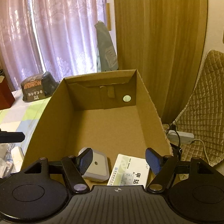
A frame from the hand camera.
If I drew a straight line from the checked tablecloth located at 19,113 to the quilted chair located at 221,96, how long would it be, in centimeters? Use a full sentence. Measured point to point, the checked tablecloth located at 19,113 and the quilted chair located at 221,96 are 88.4 cm apart.
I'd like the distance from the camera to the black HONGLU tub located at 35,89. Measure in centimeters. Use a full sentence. The black HONGLU tub located at 35,89 lies at roughly 49.0 cm from the camera.
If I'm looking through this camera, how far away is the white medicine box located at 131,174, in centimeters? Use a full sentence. From the lens, the white medicine box located at 131,174 is about 22.6 cm away.
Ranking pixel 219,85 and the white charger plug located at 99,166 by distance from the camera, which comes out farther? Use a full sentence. Between pixel 219,85 and the white charger plug located at 99,166, the one lying at greater depth is pixel 219,85.
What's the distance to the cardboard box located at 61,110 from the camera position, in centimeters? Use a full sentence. Measured from the camera, the cardboard box located at 61,110 is 31.9 cm away.
